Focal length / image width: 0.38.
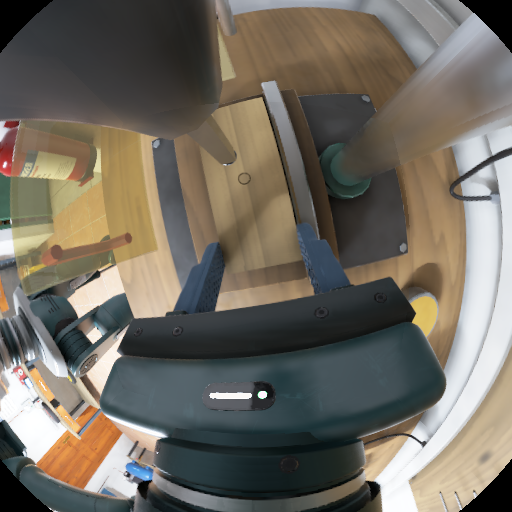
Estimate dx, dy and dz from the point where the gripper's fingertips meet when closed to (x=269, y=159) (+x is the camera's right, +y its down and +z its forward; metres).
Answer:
(0.007, -0.064, -0.016)

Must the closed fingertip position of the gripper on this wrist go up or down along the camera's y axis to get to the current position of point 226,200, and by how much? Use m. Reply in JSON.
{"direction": "up", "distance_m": 0.033}

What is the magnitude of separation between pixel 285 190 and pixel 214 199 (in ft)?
0.18

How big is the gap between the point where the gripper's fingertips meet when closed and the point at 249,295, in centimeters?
12.6

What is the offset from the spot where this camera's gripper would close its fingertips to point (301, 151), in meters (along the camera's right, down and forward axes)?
(0.040, -0.090, 0.013)

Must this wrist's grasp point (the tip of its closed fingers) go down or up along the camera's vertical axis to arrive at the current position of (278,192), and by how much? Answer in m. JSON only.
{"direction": "up", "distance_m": 0.038}

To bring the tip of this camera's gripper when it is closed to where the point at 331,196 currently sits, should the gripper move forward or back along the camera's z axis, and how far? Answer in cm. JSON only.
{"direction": "forward", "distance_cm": 4.6}

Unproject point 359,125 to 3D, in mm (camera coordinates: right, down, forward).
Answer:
(124, -156, 177)

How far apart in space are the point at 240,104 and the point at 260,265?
0.446ft

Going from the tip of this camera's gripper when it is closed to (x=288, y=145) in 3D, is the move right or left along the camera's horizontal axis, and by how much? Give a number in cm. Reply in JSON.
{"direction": "right", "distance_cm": 2.5}

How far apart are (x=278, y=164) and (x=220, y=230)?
0.07 metres

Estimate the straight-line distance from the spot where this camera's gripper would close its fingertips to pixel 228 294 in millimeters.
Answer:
134

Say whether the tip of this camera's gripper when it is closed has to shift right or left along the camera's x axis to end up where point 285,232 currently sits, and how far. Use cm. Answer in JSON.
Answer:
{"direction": "right", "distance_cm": 1.9}

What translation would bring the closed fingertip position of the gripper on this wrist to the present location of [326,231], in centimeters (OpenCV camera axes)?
(6.4, -1.4, 2.5)

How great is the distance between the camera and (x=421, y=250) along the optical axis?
0.22 m

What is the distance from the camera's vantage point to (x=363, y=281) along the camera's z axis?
241 millimetres

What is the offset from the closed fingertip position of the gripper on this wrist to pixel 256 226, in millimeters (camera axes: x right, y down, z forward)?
(-2, -13, -6)

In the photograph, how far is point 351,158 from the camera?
0.398ft

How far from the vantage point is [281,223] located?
0.14 meters

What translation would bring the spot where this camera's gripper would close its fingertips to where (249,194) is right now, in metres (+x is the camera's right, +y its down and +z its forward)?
(-0.008, -0.037, -0.009)
